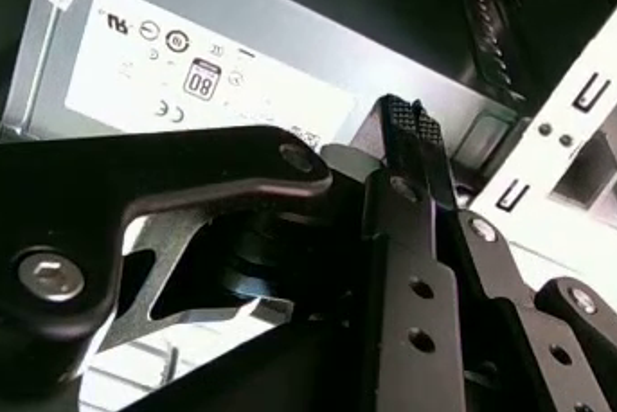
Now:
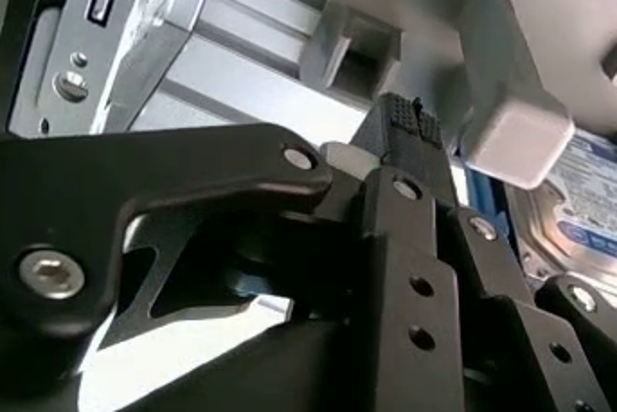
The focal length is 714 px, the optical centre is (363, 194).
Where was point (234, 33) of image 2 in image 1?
hidden
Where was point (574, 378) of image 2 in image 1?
on the gripper
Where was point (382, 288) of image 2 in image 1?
on the gripper
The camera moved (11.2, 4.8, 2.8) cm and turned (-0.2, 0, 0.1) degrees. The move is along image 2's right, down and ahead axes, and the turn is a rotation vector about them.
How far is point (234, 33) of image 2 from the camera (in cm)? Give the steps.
In image 1: hidden, so can't triangulate
Depth: about 36.8 cm
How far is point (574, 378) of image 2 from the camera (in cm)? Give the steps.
In image 1: it moves with the camera, so can't triangulate
Depth: about 9.1 cm
